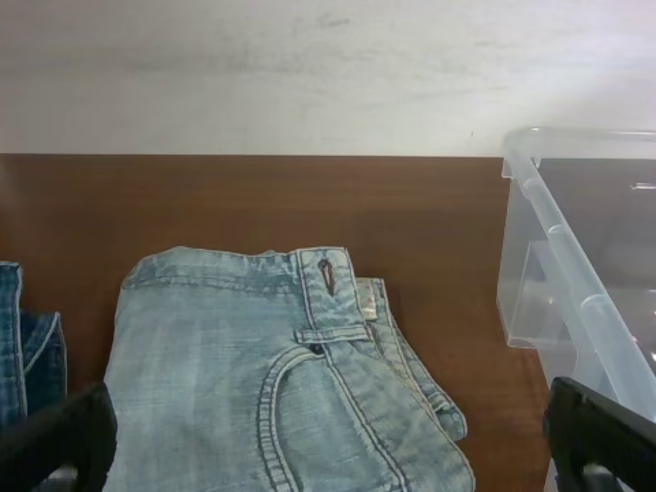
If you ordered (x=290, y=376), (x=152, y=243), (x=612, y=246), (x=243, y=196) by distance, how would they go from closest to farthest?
(x=290, y=376), (x=612, y=246), (x=152, y=243), (x=243, y=196)

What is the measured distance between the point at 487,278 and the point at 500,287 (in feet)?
0.152

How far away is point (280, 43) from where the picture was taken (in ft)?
1.808

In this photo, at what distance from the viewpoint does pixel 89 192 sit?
55.8cm

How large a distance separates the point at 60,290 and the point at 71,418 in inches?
14.59

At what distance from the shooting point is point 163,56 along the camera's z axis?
0.572 meters

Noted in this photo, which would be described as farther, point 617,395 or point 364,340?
point 364,340

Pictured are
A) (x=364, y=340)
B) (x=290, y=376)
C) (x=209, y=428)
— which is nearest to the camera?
(x=209, y=428)

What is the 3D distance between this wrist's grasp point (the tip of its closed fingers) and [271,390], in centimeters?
17.4

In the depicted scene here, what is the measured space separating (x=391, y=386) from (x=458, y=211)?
0.918 feet

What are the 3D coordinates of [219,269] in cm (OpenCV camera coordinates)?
(-7.9, 1.7, 32.4)

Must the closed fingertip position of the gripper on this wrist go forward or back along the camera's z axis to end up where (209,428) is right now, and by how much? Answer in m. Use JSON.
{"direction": "forward", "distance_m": 0.141}

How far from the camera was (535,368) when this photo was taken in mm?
310

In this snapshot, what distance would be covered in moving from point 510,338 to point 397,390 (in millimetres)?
115

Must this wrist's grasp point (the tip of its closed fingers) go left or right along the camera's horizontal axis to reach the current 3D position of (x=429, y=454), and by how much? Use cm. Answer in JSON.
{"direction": "right", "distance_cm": 5.1}

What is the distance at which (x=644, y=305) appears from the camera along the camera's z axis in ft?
1.141

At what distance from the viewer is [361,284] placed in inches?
13.75

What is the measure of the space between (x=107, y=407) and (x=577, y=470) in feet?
0.314

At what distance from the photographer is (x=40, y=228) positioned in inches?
19.12

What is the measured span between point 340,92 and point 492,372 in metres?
0.408

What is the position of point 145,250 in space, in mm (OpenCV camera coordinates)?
(-182, 5, 445)

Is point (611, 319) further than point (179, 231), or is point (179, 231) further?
point (179, 231)

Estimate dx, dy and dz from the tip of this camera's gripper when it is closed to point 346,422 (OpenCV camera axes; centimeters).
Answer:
(1.0, 6.2, 14.5)

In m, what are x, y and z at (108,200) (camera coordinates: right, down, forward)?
(-0.264, -0.055, 0.536)

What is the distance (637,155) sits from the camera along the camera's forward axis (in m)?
0.310

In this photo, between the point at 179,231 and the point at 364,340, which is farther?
the point at 179,231

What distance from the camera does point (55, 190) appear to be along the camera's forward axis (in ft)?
1.851
